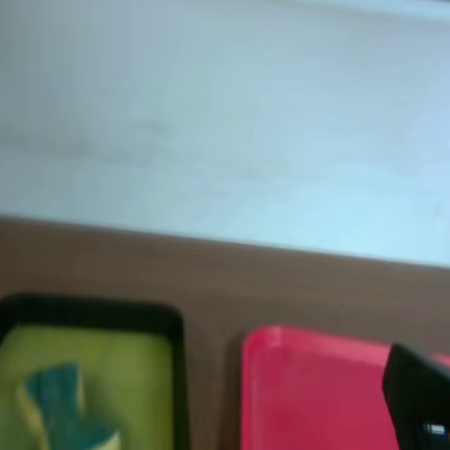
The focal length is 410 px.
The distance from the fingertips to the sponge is 25 cm.
